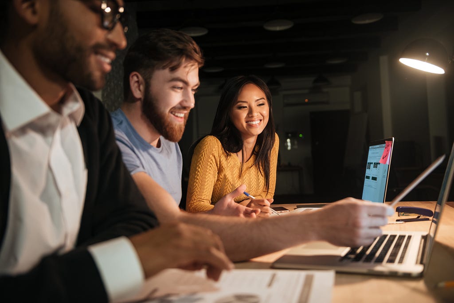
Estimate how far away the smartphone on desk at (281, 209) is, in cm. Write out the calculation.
Endpoints: (272, 209), (289, 209)
True size: about 8.7 cm
Apparent size = 289 - 272 = 17 px
Focal length: about 400 px
Depth = focal length * true size / apparent size = 400 * 8.7 / 17 = 204.7 cm
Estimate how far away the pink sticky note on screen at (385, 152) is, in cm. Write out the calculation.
Endpoints: (390, 141), (383, 164)
True size: about 10.8 cm
Apparent size = sqrt((390 - 383)^2 + (164 - 141)^2) = 24 px
Depth = focal length * true size / apparent size = 400 * 10.8 / 24 = 180.0 cm
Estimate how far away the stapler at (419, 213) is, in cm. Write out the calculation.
Endpoints: (397, 214), (433, 214)
True size: about 16.0 cm
Apparent size = 433 - 397 = 36 px
Depth = focal length * true size / apparent size = 400 * 16.0 / 36 = 177.8 cm
